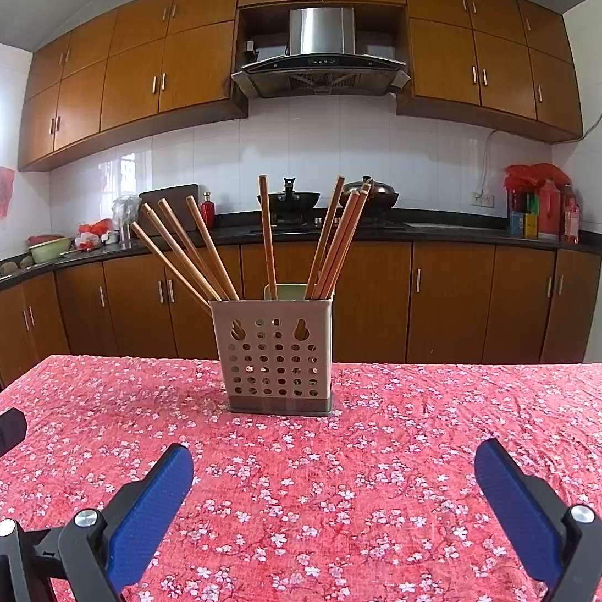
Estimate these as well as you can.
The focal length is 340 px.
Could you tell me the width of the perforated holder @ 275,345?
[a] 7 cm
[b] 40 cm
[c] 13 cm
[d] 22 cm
[c] 13 cm
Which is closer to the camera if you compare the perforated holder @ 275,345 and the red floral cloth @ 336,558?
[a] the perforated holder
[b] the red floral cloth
[b] the red floral cloth
